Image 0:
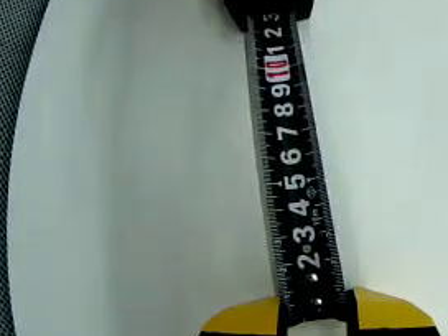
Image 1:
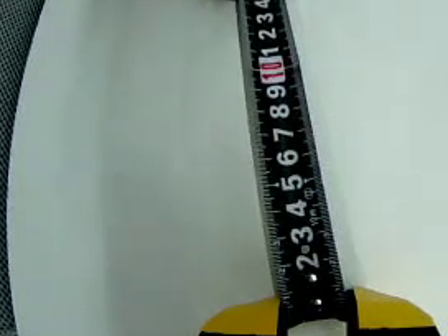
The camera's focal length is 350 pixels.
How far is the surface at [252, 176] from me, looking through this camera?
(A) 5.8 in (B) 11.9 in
A
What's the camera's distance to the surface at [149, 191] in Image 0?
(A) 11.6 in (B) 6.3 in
B
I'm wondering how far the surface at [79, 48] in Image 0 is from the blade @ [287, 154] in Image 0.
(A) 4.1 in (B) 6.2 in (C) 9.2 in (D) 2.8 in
B
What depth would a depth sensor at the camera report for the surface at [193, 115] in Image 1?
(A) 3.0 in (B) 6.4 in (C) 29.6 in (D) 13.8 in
B
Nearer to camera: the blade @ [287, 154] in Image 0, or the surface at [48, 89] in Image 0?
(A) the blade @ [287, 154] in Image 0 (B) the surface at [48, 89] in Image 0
A
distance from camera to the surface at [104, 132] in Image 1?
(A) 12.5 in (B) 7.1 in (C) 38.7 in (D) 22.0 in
B
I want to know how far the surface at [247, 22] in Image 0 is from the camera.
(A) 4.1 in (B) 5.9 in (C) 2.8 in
B
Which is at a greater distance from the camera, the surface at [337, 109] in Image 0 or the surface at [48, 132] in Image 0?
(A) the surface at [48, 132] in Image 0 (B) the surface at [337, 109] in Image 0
A
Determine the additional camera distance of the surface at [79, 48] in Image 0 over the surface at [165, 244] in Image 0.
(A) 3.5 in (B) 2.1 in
B
